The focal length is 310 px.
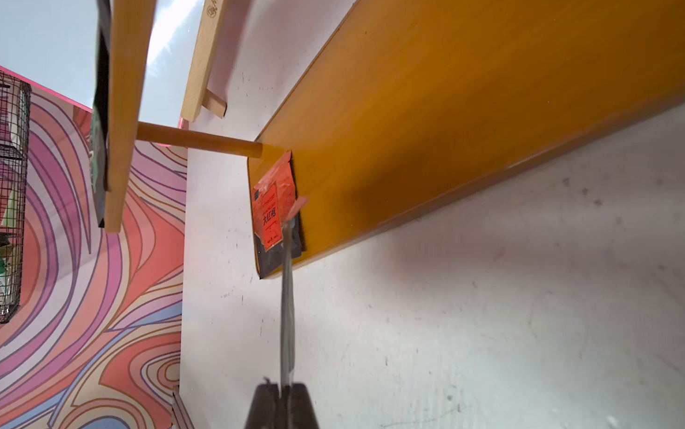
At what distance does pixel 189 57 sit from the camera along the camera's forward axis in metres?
0.366

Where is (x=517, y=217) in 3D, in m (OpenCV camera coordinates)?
(0.069, 0.001, 0.142)

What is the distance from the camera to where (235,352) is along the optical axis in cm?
36.1

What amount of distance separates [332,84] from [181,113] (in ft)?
0.905

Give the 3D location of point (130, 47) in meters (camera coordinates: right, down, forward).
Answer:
(-0.068, -0.050, 0.091)

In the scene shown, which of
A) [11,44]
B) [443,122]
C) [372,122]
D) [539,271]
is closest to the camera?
[539,271]

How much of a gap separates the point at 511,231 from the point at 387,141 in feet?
0.248

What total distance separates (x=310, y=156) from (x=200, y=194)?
361 mm

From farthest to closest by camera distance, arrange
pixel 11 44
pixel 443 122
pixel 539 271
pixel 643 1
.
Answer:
pixel 11 44, pixel 443 122, pixel 539 271, pixel 643 1

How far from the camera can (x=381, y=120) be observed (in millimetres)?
188

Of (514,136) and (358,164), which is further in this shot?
(358,164)

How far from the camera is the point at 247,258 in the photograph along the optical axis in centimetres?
34.9

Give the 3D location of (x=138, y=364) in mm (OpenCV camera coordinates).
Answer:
(-422, 290, 577)

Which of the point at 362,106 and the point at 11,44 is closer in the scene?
the point at 362,106

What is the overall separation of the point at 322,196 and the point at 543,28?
139 millimetres

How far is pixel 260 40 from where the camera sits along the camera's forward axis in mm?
349

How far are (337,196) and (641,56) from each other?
0.468 feet

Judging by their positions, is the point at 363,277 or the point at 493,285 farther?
the point at 363,277

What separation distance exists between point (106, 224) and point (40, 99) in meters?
0.530

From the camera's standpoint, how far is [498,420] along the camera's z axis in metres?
0.141

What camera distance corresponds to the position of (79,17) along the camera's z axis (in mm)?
333

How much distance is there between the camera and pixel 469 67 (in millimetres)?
151

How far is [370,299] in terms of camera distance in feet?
0.652
